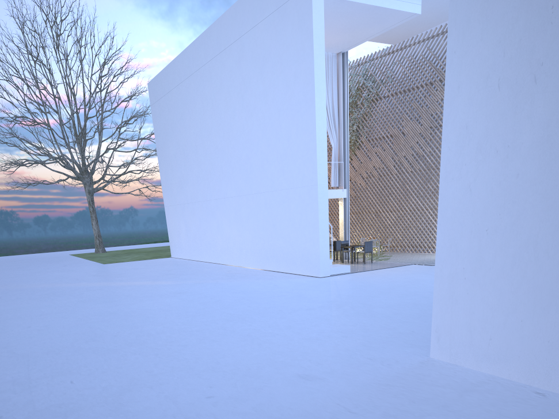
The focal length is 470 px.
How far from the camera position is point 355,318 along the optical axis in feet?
15.2

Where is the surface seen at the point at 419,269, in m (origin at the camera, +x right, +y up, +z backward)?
(2.34, -0.95, -8.15)

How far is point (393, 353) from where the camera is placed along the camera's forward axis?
3369 mm

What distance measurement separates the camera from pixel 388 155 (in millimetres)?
11871

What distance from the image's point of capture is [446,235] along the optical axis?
10.4 ft

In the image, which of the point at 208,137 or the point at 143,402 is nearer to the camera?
the point at 143,402

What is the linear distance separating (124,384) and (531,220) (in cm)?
263

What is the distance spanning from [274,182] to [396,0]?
308 cm

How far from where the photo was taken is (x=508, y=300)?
2.75m

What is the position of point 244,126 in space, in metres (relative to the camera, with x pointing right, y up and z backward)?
(-0.63, 1.38, -9.84)

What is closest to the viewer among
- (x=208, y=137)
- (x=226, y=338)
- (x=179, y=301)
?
(x=226, y=338)

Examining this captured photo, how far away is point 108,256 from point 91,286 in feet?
28.2

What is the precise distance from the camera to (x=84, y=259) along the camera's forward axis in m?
16.1

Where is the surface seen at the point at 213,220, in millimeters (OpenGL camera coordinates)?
(-1505, -262, -11485)

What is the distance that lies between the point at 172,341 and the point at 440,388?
8.06 feet

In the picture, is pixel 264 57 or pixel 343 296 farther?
pixel 264 57

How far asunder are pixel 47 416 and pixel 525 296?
110 inches

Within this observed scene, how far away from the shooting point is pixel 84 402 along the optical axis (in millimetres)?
2712

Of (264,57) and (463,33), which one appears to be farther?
(264,57)

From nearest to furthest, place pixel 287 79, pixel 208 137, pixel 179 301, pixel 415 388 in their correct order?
pixel 415 388 < pixel 179 301 < pixel 287 79 < pixel 208 137

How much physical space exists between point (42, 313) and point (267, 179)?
15.0ft

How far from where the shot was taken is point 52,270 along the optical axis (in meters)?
12.4

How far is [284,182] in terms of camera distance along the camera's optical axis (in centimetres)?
872
